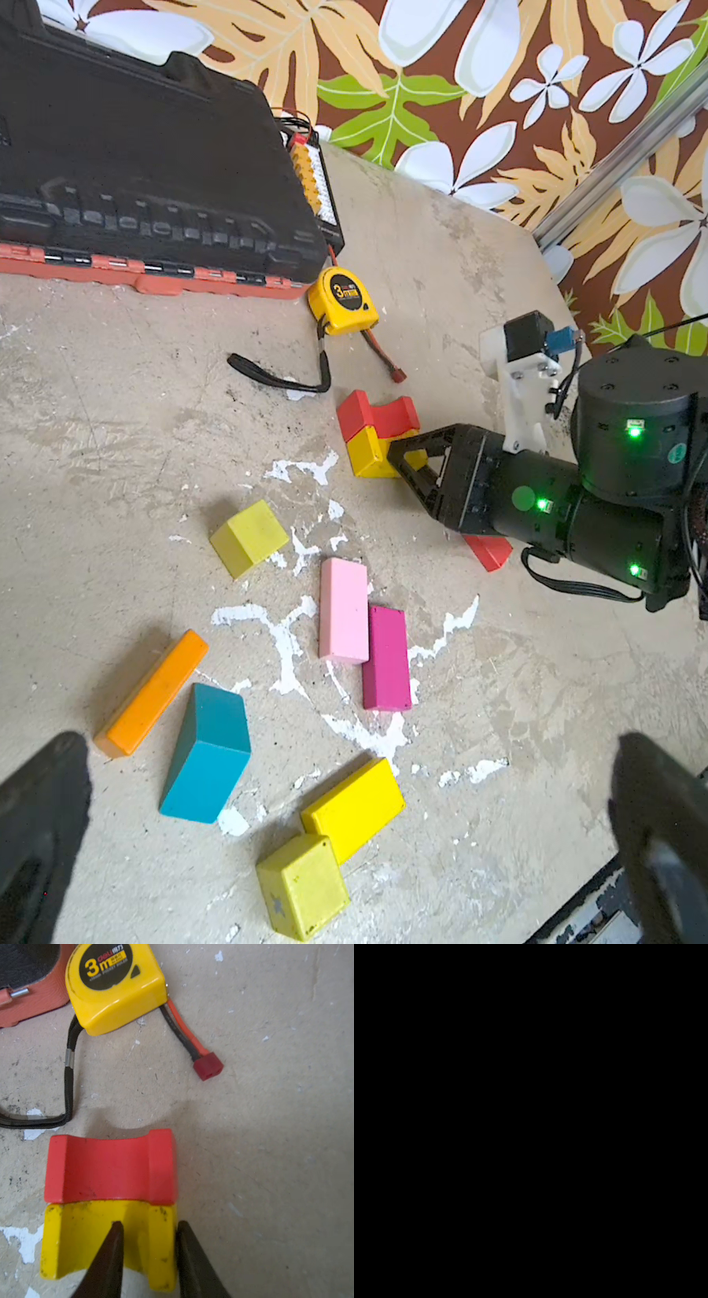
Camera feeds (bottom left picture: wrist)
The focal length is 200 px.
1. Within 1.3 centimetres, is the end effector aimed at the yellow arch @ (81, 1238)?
No
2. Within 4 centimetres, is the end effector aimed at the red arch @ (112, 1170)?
Yes
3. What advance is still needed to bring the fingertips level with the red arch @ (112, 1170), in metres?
0.02 metres ahead.
